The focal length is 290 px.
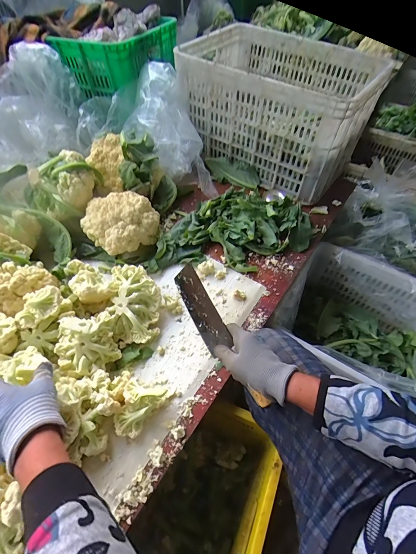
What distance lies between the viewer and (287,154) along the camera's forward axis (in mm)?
702

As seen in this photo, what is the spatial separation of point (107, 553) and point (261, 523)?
1.064 ft

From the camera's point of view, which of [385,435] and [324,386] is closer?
[385,435]

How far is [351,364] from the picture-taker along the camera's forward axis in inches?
23.91

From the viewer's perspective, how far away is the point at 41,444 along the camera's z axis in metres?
0.308

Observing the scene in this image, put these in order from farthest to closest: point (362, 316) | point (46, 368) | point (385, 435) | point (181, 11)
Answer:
point (181, 11), point (362, 316), point (46, 368), point (385, 435)

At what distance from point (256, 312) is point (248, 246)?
0.167m

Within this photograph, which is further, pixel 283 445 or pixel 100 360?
pixel 100 360

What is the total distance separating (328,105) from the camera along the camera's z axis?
53.9 centimetres

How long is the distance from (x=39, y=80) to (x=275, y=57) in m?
0.586

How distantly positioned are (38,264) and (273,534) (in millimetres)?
775

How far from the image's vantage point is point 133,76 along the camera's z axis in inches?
29.29

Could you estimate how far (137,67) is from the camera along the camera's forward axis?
0.740 m

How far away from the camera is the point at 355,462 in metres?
0.383

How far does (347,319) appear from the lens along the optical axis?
32.85 inches

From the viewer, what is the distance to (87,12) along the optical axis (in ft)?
2.657

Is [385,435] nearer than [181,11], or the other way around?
[385,435]

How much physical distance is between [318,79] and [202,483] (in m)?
1.036

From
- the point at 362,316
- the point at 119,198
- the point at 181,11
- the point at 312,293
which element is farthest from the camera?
the point at 181,11

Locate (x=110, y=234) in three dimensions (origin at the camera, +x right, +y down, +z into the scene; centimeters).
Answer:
(-21.1, -9.2, 62.1)

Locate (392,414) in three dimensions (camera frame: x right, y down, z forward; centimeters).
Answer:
(21.5, 16.0, 33.4)

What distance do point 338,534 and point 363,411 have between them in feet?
0.487

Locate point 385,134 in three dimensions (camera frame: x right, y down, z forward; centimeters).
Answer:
(58.4, -46.9, 94.6)
